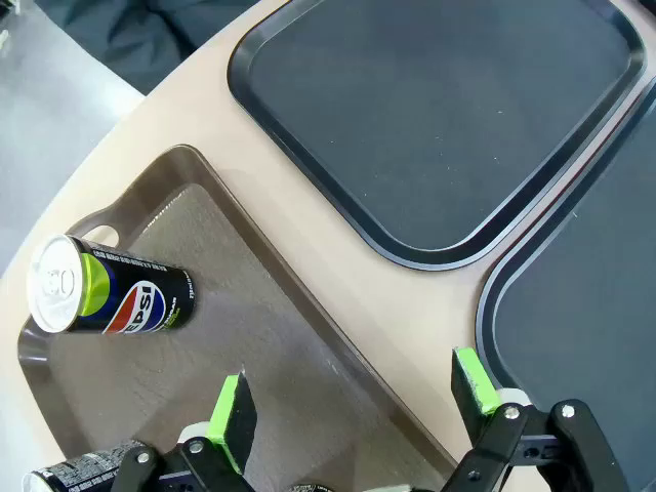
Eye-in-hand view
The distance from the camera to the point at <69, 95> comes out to 1.21 metres.
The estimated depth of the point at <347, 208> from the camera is 0.25 metres.
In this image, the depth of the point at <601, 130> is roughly 0.22 metres.
